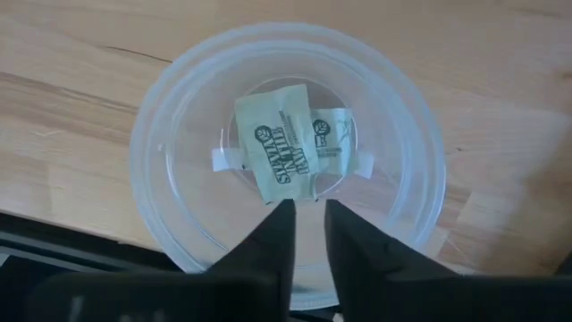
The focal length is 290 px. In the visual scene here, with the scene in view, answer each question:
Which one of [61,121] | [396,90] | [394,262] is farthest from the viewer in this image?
[61,121]

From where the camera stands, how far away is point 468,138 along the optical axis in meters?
0.138

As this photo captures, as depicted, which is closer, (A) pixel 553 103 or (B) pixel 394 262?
(B) pixel 394 262

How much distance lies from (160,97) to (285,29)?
0.068 m

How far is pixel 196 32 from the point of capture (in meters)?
0.128

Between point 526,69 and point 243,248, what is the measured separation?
0.140 m

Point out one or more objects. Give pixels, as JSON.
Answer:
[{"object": "clear round bowl", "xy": [161, 116]}]

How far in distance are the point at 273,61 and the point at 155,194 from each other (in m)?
0.099

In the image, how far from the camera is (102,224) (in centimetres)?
18.0

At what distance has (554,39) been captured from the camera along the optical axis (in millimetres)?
119

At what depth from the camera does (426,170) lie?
0.144 meters

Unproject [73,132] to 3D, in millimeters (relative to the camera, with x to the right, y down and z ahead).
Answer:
(-114, -15, 154)

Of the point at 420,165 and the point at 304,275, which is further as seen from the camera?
the point at 304,275

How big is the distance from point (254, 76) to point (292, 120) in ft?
0.100

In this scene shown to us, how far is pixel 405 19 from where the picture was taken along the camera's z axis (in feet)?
0.392

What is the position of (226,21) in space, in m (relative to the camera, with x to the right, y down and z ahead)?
(-0.026, -0.061, 0.125)

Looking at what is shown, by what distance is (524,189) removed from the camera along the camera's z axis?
0.147m

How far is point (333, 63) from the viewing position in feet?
0.414
